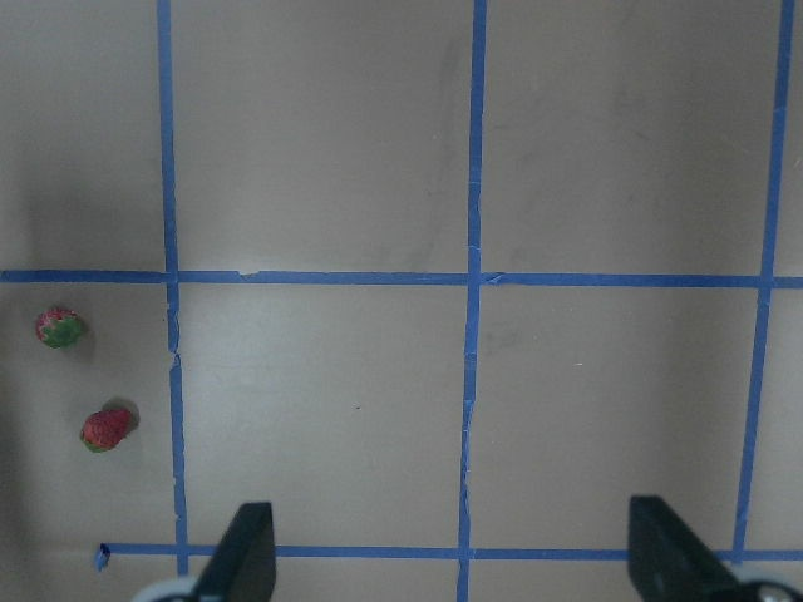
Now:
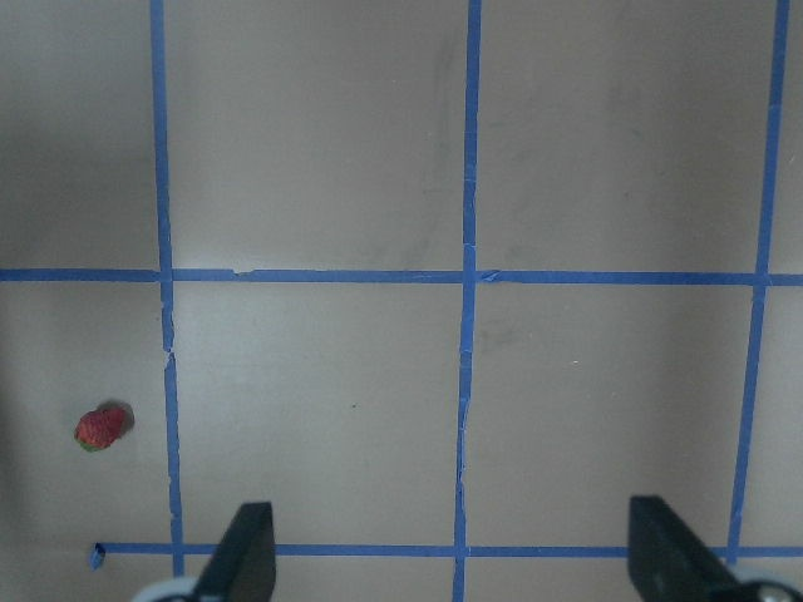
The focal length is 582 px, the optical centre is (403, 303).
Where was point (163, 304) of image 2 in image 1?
[169, 305]
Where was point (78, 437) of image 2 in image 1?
[84, 437]
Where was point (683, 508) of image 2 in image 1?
[687, 511]
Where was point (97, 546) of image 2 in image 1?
[102, 546]
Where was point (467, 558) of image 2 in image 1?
[471, 561]
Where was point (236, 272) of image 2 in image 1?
[242, 274]
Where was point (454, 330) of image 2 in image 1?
[459, 332]
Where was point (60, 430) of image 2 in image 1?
[66, 431]
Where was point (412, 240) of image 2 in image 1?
[416, 242]
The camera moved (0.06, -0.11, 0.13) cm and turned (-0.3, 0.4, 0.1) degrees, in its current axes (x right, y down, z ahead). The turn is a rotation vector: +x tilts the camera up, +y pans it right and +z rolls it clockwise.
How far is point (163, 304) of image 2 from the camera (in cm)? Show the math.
Same point in image 1: (169, 305)
Lens distortion: small
With the camera's turn undone = (169, 305) rotated by (0.3, -0.4, -0.1) degrees = (164, 302)
Parallax in y = 302 - 304 = -2 px, too small to triangulate
Estimated depth ~ 47.4 cm
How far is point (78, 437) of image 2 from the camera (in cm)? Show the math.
Same point in image 1: (84, 437)
Lens distortion: small
With the camera's turn undone = (84, 437) rotated by (0.3, -0.4, -0.1) degrees = (79, 435)
Parallax in y = 435 - 437 = -2 px, too small to triangulate
Estimated depth ~ 45.5 cm
